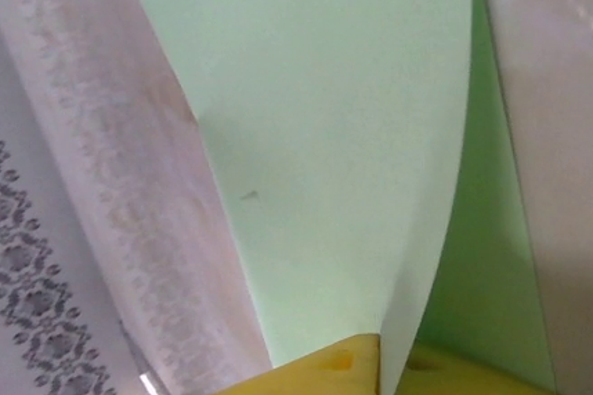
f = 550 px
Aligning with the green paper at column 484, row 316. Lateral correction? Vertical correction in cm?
1 cm right, 2 cm up.

